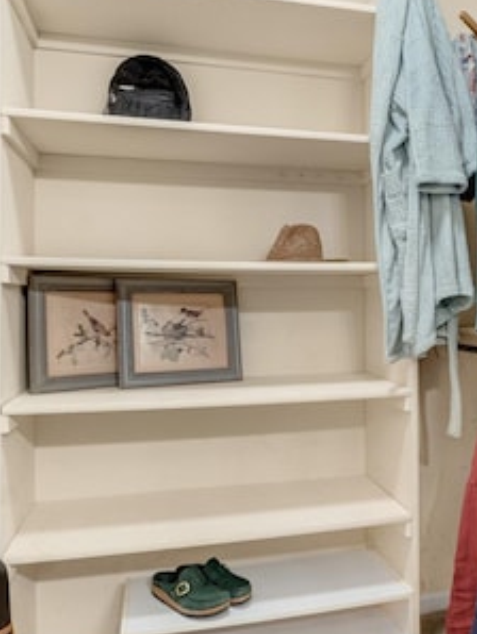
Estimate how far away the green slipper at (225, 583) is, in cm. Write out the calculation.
Edge pixels: (209, 558), (247, 601)
True size parallel to the image plane ≈ 16.3 cm
Apparent size = √((247 − 209)² + (601 − 558)²) = 57 px
Focal length ≈ 580 px
Depth = focal length × true size ÷ apparent size = 580 × 16.3 ÷ 57 = 165.9 cm
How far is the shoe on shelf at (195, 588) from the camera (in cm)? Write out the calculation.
Edge pixels: (151, 593), (228, 593)
True size parallel to the image plane ≈ 21.1 cm
Apparent size = 228 − 151 = 77 px
Depth = focal length × true size ÷ apparent size = 580 × 21.1 ÷ 77 = 158.9 cm
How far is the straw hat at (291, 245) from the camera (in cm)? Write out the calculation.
Edge pixels: (266, 255), (323, 255)
True size parallel to the image plane ≈ 17.6 cm
Apparent size = 323 − 266 = 57 px
Depth = focal length × true size ÷ apparent size = 580 × 17.6 ÷ 57 = 179.1 cm
